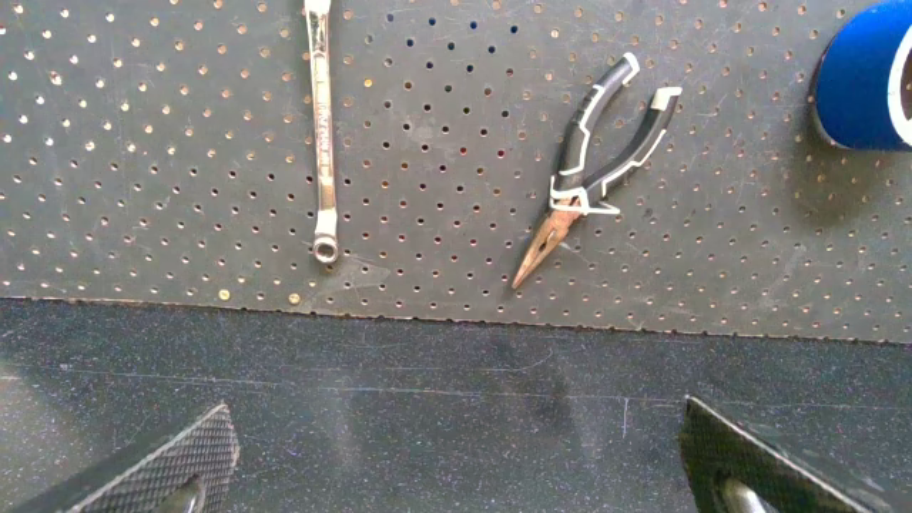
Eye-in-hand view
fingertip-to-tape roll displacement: 0.241 m right; 0.046 m up; 0.247 m forward
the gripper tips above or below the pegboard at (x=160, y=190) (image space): Below
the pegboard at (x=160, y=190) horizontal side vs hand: Left
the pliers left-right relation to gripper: Right
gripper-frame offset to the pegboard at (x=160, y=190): 0.213 m left; 0.026 m down; 0.221 m forward
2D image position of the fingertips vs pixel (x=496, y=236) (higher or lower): Lower
